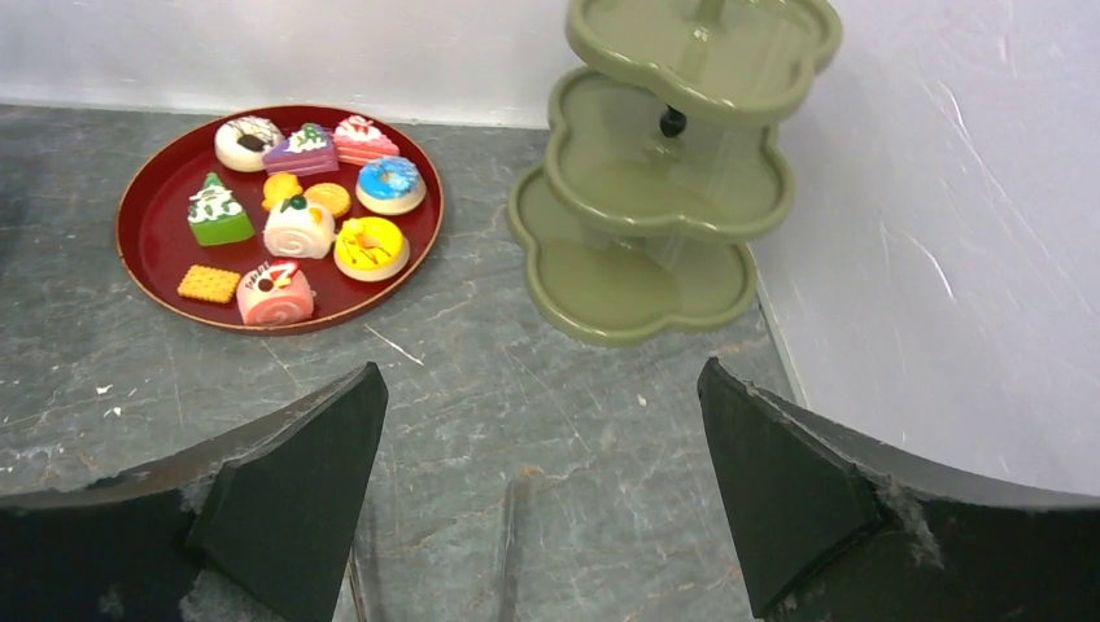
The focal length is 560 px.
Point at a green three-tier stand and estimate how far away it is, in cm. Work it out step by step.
Location: (658, 187)
Opposite edges: (550, 125), (793, 196)
Apparent size = √((793 - 550)² + (196 - 125)²) = 253 px
True size ≈ 21.6 cm
Depth = focal length · true size / apparent size = 560 · 21.6 / 253 = 47.8 cm
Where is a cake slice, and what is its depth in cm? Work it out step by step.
Location: (304, 156)
Opposite edges: (265, 155), (335, 145)
Apparent size = √((335 - 265)² + (155 - 145)²) = 71 px
True size ≈ 7.0 cm
Depth = focal length · true size / apparent size = 560 · 7.0 / 71 = 55.2 cm
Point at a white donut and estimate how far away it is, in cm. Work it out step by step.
Location: (245, 136)
Opposite edges: (227, 168), (261, 118)
Apparent size = √((261 - 227)² + (168 - 118)²) = 60 px
True size ≈ 6.5 cm
Depth = focal length · true size / apparent size = 560 · 6.5 / 60 = 60.7 cm
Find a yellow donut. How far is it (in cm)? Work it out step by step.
Location: (372, 245)
Opposite edges: (335, 249), (409, 249)
Apparent size = 409 - 335 = 74 px
True size ≈ 6.8 cm
Depth = focal length · true size / apparent size = 560 · 6.8 / 74 = 51.5 cm
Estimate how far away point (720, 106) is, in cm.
35.7
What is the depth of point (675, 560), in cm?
43.9
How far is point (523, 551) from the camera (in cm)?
42.8
